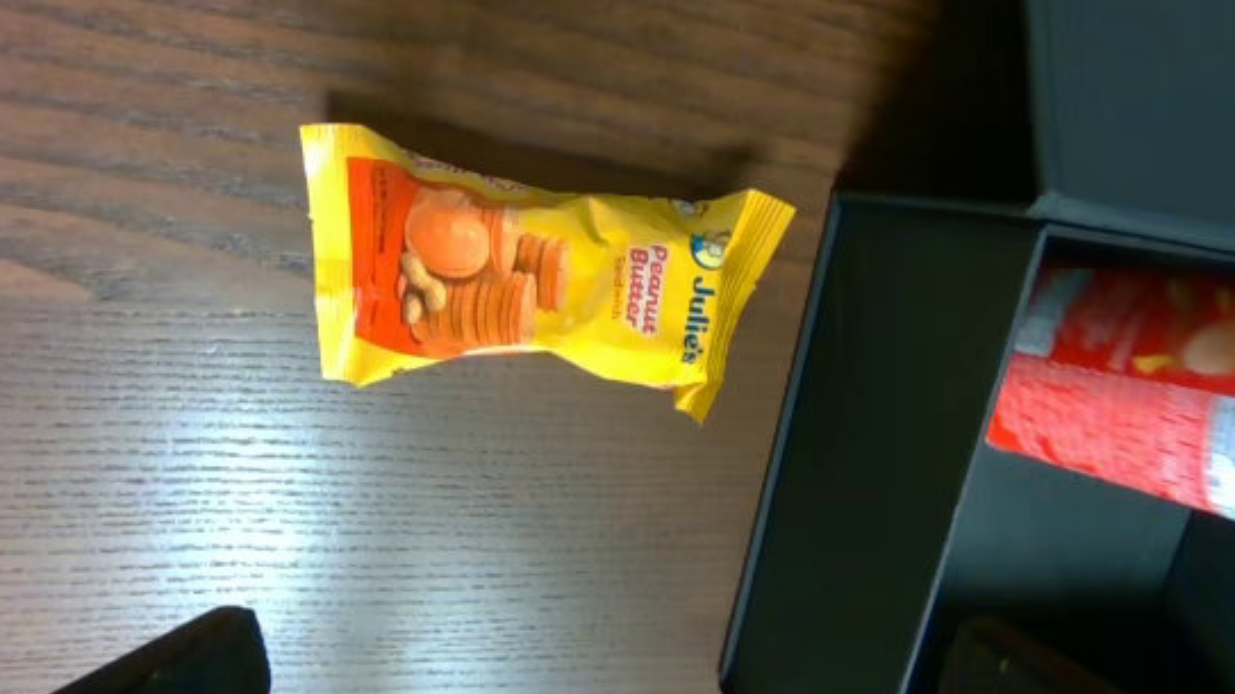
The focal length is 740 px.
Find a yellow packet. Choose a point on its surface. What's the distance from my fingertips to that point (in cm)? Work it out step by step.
Where the fingertips would meet: pixel (590, 649), depth: about 9.5 cm
Yellow packet: pixel (474, 262), depth: about 17.9 cm
Ahead = object depth - fingertip depth = 17.9 - 9.5 = 8.4 cm
Right of the fingertips: about -2.9 cm
Down from the fingertips: about -6.4 cm
Total distance = sqrt(ahead^2 + right^2 + down^2) = sqrt(8.4^2 + (-2.9)^2 + (-6.4)^2) = 11.0 cm
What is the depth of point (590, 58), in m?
0.199
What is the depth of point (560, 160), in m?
0.206
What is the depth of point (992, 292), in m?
0.168
